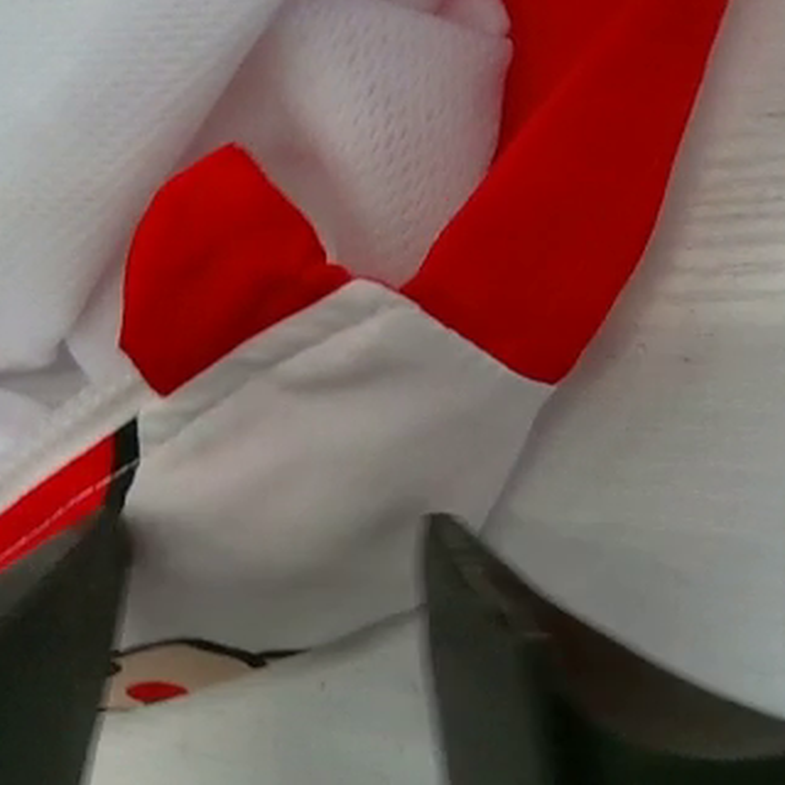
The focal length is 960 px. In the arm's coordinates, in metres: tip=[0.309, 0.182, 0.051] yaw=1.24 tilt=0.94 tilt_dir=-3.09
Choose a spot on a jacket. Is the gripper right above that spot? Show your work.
Jacket: pixel (312, 479)
Spot straight below the gripper: (271, 538)
Error right in the picture ≈ 0.012 m
Error up in the picture ≈ 0.011 m
Picture right, in the arm's axes = (cos(yaw), sin(yaw)) = (cos(1.24), sin(1.24)) = (0.325, 0.946)
Picture up, in the arm's axes = (-sin(yaw), cos(yaw)) = (-0.946, 0.325)
Move = error right × picture right + error up × picture up = 0.012 × (0.325, 0.946) + 0.011 × (-0.946, 0.325) = (-0.007, 0.015) m
New position = tip + move = (0.309, 0.182) + (-0.007, 0.015) = (0.302, 0.197) m
Length of the move = √((-0.007)² + 0.015²) = 0.017 m
Lined up (within 0.02 m)? 0.017 < 0.02, so yes
